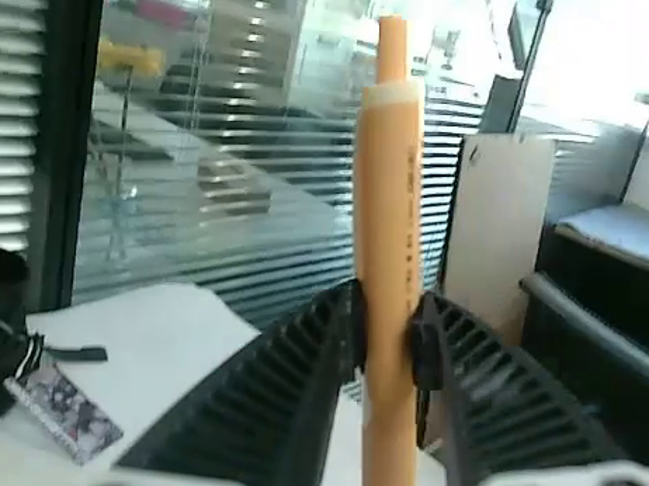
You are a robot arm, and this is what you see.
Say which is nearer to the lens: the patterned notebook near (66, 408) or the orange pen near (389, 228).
The orange pen

